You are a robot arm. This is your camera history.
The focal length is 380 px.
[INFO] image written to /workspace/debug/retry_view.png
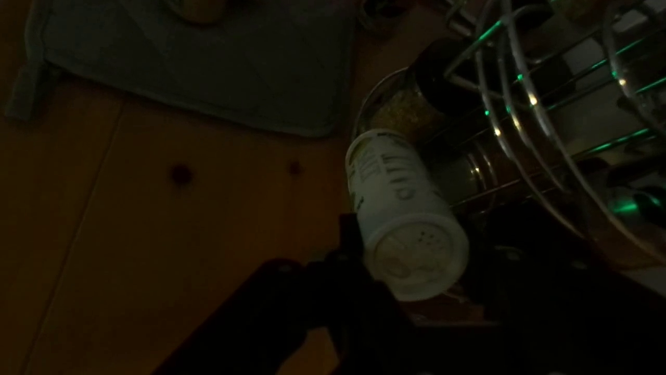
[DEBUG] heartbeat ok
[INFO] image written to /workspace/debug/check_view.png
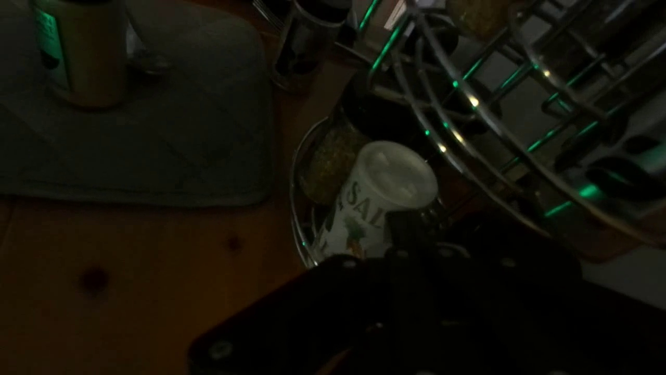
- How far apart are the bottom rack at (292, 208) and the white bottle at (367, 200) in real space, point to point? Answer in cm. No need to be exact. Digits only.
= 7
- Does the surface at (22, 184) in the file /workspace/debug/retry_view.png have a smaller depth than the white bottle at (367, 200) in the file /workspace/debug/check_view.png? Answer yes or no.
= No.
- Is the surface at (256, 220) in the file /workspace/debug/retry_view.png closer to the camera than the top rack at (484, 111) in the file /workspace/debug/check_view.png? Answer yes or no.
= No.
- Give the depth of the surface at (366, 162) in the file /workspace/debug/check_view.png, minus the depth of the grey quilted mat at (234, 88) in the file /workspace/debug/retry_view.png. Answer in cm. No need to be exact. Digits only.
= -10
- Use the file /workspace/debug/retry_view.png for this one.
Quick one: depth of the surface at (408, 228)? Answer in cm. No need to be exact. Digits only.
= 14
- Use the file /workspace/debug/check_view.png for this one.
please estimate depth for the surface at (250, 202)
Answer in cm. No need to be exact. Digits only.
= 26
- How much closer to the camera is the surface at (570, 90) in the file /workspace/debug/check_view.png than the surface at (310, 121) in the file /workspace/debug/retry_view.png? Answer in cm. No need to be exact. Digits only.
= 14
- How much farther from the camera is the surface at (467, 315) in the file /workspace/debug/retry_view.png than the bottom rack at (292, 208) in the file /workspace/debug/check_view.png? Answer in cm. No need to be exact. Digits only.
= 7
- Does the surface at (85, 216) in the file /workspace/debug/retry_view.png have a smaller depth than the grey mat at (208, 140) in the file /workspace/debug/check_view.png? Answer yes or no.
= Yes.
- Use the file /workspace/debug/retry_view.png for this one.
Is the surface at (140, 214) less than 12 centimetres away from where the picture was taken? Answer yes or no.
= No.
